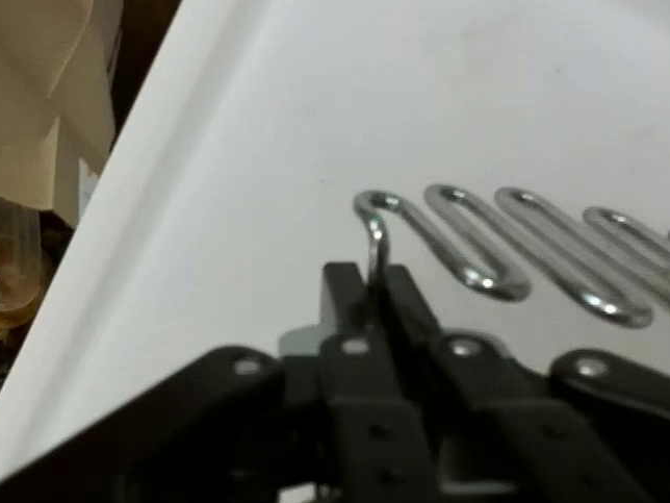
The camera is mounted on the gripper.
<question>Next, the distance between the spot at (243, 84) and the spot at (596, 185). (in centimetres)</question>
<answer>about 9.3 cm</answer>
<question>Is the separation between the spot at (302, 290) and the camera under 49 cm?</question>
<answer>yes</answer>
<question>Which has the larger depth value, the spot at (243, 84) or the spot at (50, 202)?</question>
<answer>the spot at (50, 202)</answer>
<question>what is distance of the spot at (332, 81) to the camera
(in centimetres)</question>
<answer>about 19.7 cm</answer>
